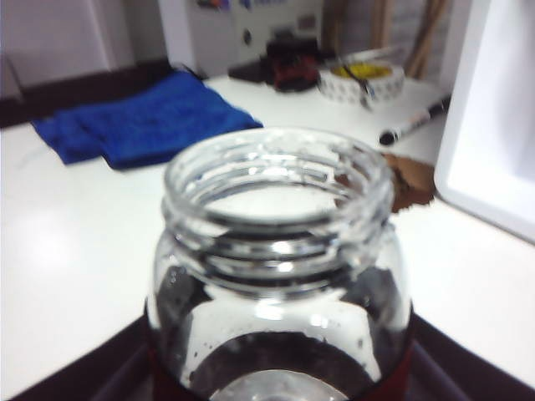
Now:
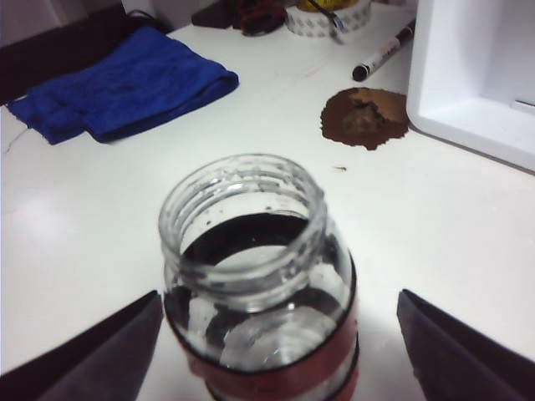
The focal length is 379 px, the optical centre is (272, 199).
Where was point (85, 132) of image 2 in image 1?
[101, 157]
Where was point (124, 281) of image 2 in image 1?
[101, 317]
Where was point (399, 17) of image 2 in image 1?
[432, 92]
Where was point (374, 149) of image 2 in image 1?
[397, 212]
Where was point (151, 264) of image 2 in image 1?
[135, 302]
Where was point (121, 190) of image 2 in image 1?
[123, 219]
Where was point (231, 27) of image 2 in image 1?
[264, 82]
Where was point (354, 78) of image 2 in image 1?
[380, 143]
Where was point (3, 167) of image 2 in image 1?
[12, 181]
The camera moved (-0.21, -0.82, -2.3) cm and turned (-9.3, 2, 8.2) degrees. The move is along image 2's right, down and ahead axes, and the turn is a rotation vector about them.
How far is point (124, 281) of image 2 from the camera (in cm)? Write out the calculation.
Match in image 1: (101, 317)
Lens distortion: small
With the camera's turn undone = (101, 317) rotated by (9.3, -2, -8.2) degrees = (106, 277)
Parallax in x = 106 - 124 = -18 px
Pixels from centre = 106 - 272 = -166 px
Depth = (focal length · move right - pixels from centre · move ahead) / parallax = (379 · (-0.21) - (-166) · (-2.3)) / (-18) = (-79.59 - 381.8) / (-18) = -461.39 / (-18) = 25.6 cm
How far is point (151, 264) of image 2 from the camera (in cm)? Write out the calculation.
Match in image 1: (135, 302)
Lens distortion: small
With the camera's turn undone = (135, 302) rotated by (9.3, -2, -8.2) degrees = (136, 258)
Parallax in x = 136 - 151 = -15 px
Pixels from centre = 136 - 272 = -136 px
Depth = (focal length · move right - pixels from centre · move ahead) / parallax = (379 · (-0.21) - (-136) · (-2.3)) / (-15) = (-79.59 - 312.8) / (-15) = -392.39 / (-15) = 26.2 cm
